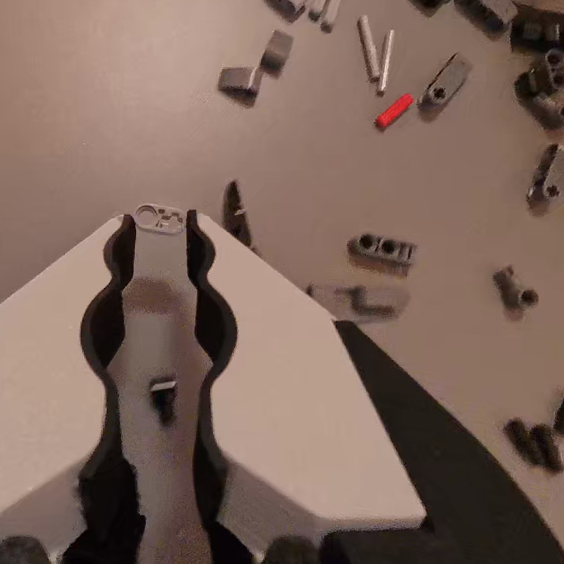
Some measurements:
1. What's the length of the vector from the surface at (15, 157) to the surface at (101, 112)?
Approximately 1.4 inches.
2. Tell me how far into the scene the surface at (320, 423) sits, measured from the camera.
Approximately 3.1 inches.
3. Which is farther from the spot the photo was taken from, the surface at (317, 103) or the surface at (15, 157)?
The surface at (317, 103).
